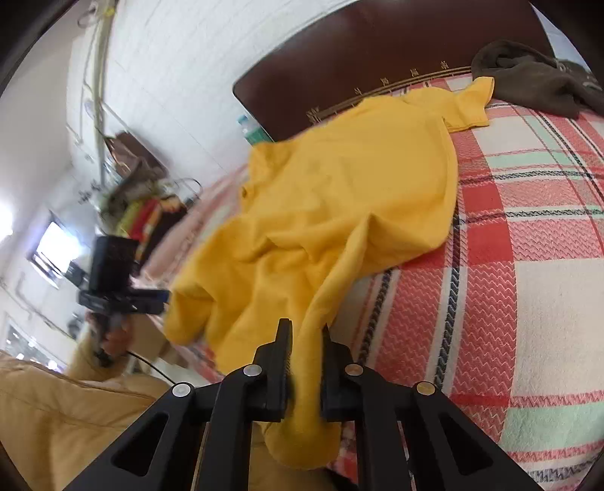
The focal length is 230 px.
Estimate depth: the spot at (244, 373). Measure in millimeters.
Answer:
Around 74 mm.
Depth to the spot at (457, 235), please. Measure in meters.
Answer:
The spot at (457, 235) sits about 0.152 m away.
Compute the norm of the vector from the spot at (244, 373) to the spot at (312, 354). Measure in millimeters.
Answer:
Roughly 28 mm.
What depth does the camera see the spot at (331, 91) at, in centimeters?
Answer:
It's about 47.1 cm away.
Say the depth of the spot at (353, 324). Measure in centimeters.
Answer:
The camera is 16.3 cm from the spot at (353, 324).
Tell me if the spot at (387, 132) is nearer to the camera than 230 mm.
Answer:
No.
